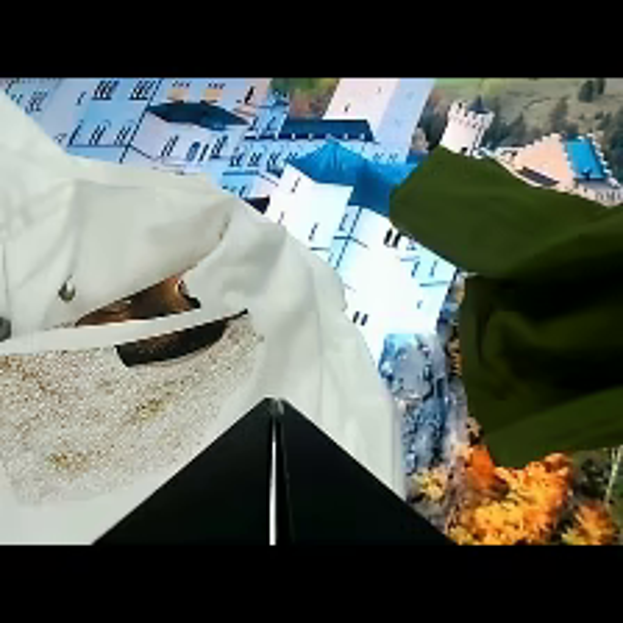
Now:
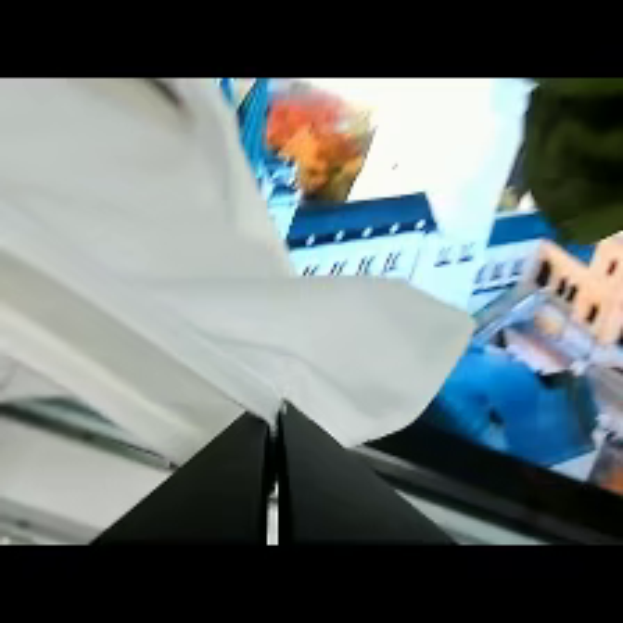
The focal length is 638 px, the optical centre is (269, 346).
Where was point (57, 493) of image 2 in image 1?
out of view
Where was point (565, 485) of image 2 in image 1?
out of view
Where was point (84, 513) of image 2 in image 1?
out of view
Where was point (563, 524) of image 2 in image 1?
out of view
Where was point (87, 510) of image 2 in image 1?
out of view
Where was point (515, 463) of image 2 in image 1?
out of view
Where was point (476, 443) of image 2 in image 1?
out of view
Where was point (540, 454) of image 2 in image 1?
out of view
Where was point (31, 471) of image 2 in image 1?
out of view
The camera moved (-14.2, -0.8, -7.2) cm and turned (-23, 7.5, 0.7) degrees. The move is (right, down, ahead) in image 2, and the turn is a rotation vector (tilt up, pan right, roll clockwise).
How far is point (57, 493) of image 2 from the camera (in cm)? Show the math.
Match in image 1: out of view, so can't triangulate
Depth: about 49.4 cm
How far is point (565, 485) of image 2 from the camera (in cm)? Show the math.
Match in image 1: out of view, so can't triangulate
Depth: about 50.7 cm
